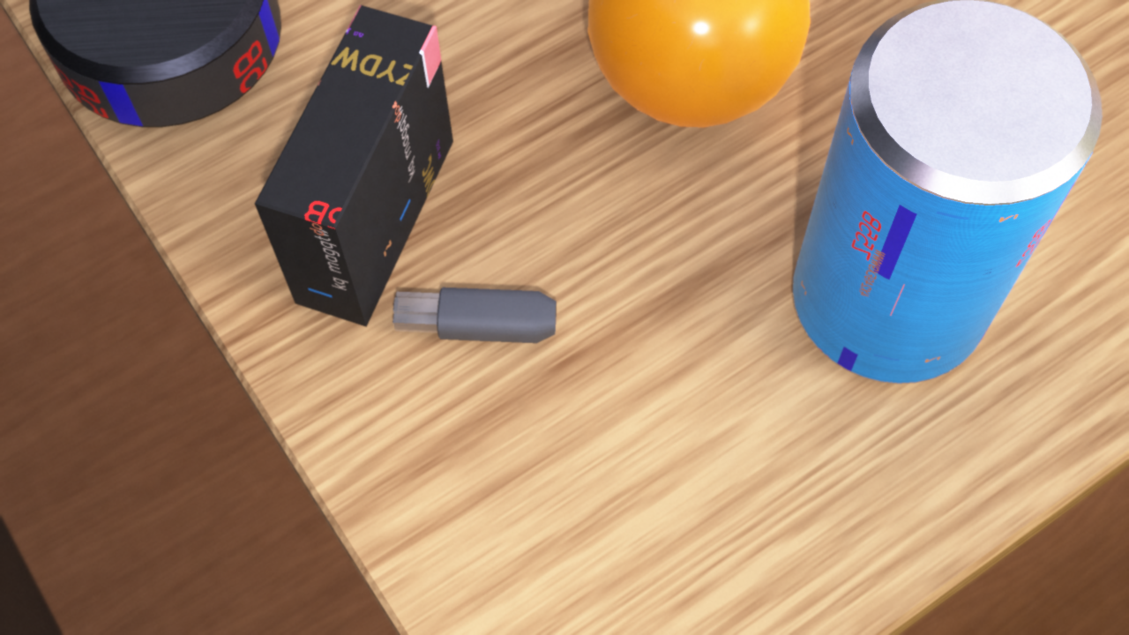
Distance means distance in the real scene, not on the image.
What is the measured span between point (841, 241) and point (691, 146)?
0.365 ft

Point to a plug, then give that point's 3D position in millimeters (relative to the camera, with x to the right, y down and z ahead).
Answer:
(477,314), at (-29, -1, 459)

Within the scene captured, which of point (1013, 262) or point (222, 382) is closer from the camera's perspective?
point (1013, 262)

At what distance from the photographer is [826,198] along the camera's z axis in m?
0.41

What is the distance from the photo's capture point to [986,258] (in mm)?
381

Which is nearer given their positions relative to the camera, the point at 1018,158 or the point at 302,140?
the point at 1018,158

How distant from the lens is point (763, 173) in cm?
49.8

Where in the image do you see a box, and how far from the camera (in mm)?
(359, 165), 421 mm

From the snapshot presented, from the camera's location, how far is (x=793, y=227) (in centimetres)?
48.8

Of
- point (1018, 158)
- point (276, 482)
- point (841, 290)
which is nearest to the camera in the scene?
point (1018, 158)

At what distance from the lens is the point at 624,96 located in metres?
0.48

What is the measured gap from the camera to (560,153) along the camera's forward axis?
50.3 cm

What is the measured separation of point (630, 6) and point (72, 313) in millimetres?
1108

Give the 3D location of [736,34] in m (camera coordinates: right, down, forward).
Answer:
(0.056, -0.092, 0.451)

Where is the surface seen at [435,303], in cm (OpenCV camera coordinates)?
(-4.3, -0.5, 46.2)

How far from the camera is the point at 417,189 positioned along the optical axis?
1.574 ft

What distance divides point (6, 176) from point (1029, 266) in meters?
1.28

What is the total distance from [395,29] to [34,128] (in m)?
1.21

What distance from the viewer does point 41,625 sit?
47.71 inches
